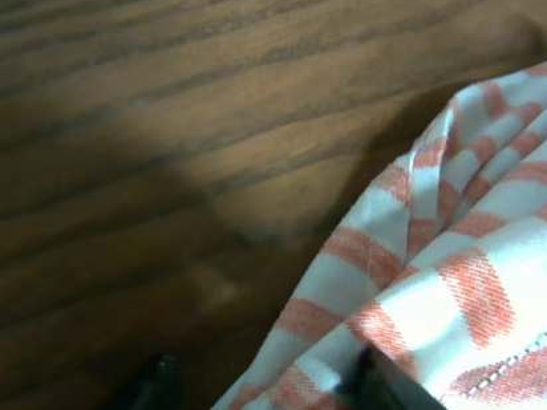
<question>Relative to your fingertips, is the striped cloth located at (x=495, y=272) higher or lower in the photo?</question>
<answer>higher</answer>
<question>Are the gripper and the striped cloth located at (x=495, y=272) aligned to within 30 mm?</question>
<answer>nope</answer>
